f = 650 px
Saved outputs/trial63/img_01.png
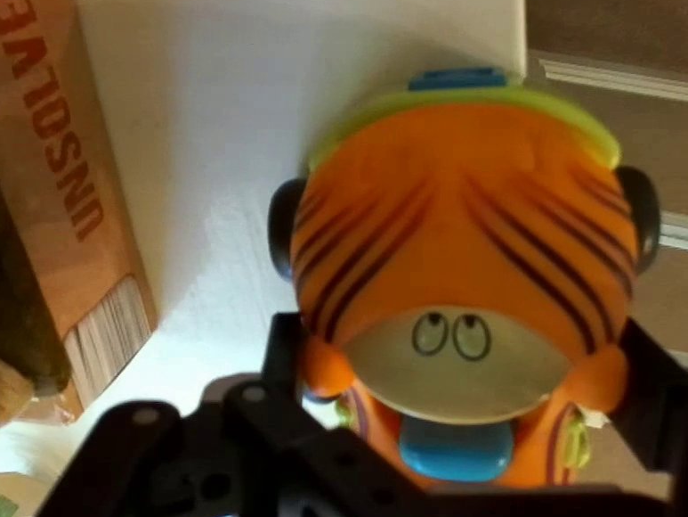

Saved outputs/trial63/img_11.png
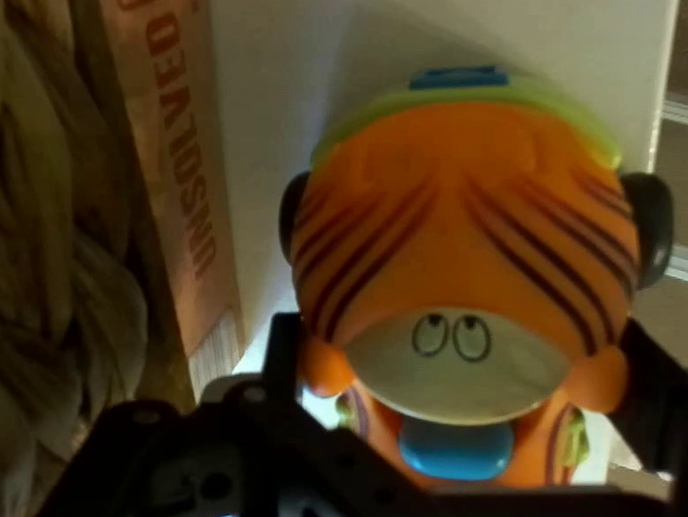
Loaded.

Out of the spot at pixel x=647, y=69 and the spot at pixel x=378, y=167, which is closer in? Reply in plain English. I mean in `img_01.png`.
It looks like the spot at pixel x=378, y=167 is nearer.

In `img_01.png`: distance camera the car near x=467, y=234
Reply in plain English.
Estimated at 13.4 cm.

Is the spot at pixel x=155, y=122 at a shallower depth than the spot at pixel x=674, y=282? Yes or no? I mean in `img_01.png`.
Yes.

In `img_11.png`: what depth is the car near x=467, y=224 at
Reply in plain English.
Close to 13.3 cm.

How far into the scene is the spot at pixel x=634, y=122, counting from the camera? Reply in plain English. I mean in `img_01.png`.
Somewhere near 97.9 cm.

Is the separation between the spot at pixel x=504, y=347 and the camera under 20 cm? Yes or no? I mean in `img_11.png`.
Yes.

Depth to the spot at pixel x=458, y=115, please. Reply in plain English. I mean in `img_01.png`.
That's 14.4 cm.

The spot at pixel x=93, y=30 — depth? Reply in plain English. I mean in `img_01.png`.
Somewhere near 18.1 cm.

